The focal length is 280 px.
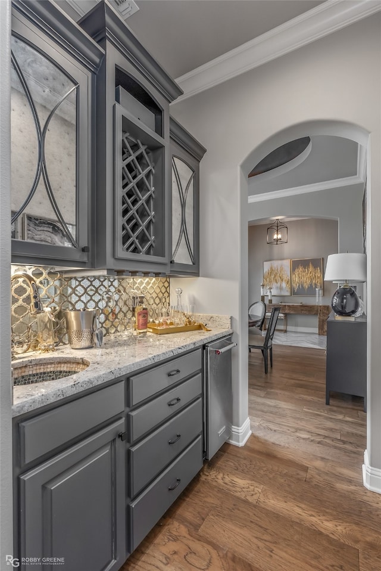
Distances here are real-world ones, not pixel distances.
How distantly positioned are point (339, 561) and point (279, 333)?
640 centimetres

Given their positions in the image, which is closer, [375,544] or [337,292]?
[375,544]

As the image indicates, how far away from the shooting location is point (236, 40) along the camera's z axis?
2.15 m

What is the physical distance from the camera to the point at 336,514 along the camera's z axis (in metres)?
1.59

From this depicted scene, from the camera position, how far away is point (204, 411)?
1859 millimetres

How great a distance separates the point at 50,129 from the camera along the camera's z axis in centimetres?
130

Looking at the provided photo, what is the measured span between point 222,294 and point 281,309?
552 centimetres

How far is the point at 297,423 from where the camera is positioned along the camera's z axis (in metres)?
2.61

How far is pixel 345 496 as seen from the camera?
173 cm

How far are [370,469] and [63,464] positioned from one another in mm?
1936

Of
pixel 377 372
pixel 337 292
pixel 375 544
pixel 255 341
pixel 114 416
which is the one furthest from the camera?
pixel 255 341

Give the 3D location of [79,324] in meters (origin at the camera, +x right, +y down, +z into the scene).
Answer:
(-0.61, 0.21, 1.51)

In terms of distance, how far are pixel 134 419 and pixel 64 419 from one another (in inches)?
14.6

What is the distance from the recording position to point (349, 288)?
3.19m

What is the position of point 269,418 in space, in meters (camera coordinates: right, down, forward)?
(0.77, 1.30, 2.70)

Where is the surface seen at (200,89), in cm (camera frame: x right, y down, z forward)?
(9, -175, 246)

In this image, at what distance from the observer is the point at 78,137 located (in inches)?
56.4

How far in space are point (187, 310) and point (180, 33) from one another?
218cm

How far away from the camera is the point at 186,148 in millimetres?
2281

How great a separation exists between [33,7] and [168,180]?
1.07 m

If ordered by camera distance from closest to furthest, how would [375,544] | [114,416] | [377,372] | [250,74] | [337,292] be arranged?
[114,416] → [375,544] → [377,372] → [250,74] → [337,292]

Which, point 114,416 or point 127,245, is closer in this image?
point 114,416

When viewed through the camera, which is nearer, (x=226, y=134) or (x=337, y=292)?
(x=226, y=134)
